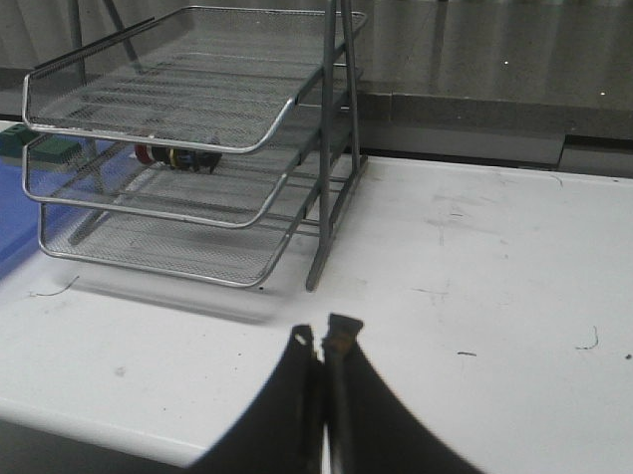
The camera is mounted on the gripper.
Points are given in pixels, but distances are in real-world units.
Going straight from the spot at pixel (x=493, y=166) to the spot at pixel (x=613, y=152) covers 5.6 in.
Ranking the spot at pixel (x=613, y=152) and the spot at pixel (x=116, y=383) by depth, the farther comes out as the spot at pixel (x=613, y=152).
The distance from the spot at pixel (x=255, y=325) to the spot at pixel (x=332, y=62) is 9.9 in.
